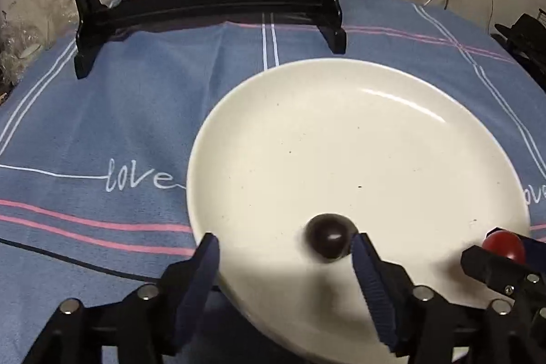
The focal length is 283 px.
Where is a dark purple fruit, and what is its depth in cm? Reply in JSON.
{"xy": [331, 236], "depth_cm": 15.0}
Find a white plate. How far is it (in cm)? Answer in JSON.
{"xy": [376, 131], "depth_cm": 23.4}
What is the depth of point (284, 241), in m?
0.169
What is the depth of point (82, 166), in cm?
19.2
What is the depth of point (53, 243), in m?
0.144
